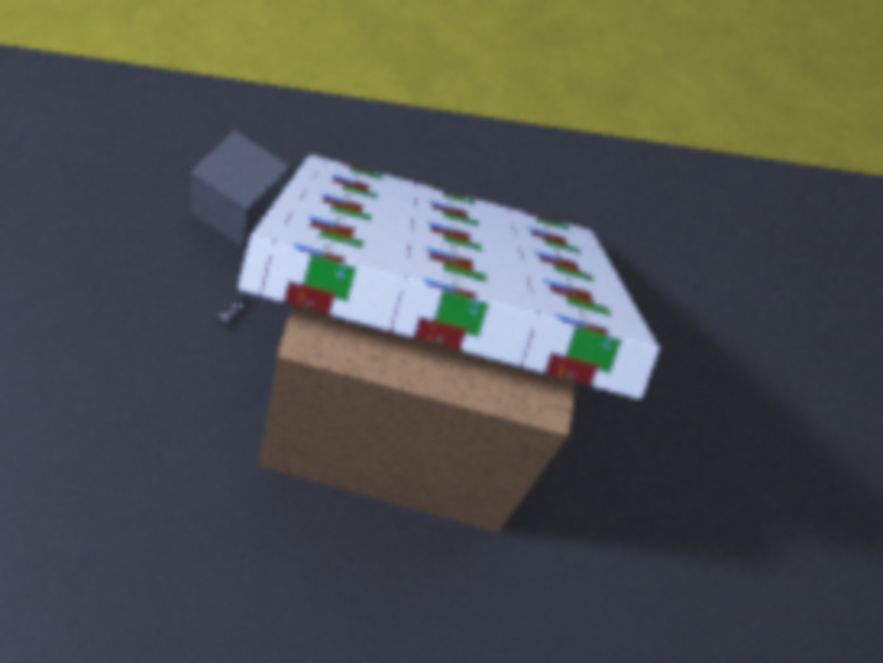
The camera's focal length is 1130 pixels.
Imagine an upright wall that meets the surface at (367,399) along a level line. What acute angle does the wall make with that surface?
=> 1°.
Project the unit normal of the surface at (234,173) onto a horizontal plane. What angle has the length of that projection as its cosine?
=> 89°.
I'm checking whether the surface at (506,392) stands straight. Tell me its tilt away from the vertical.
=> 90°.
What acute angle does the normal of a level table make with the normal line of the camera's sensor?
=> 32°.
